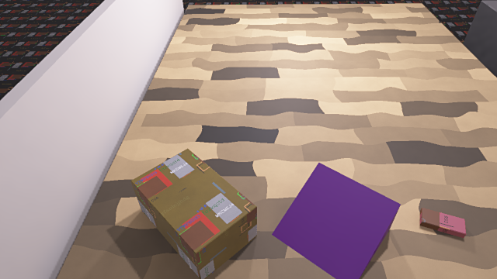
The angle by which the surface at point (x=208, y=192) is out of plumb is 90 degrees.
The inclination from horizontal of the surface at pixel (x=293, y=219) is 26 degrees.
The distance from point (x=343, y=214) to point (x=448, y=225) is 142 mm.
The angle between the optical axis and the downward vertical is 49 degrees.
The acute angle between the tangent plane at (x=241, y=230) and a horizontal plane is 90 degrees.
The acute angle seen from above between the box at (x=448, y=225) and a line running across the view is 22 degrees.
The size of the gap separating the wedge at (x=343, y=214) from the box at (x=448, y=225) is 40 mm.
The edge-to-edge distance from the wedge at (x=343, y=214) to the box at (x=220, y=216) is 19 mm.
